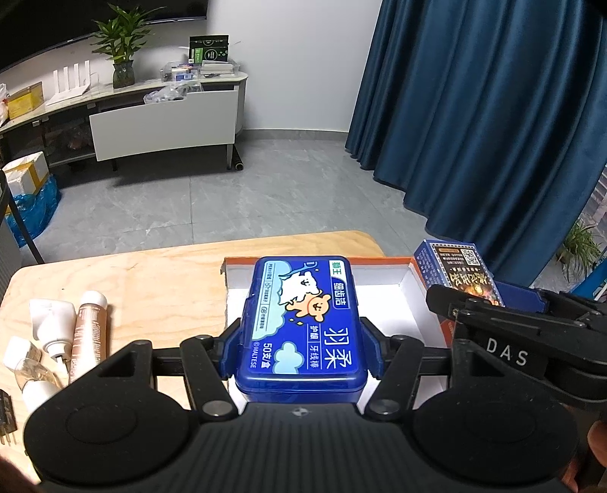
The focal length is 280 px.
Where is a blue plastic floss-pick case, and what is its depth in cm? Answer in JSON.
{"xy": [302, 326], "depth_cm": 13.1}
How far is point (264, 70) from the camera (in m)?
1.283
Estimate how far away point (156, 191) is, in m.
1.094
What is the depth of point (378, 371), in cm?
10.5
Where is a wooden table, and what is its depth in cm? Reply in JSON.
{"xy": [152, 273], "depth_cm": 31.8}
